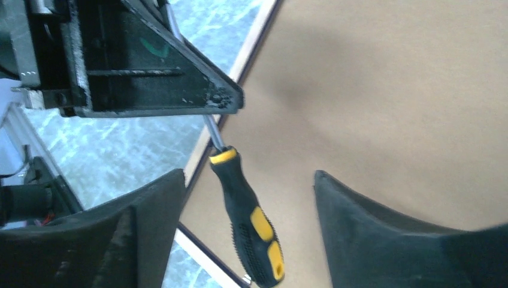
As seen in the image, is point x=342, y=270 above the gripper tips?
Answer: No.
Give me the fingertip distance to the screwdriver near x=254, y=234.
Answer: Looks like 43 millimetres.
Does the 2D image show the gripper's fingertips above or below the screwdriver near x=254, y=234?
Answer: In the 2D image, the gripper's fingertips are above the screwdriver near x=254, y=234.
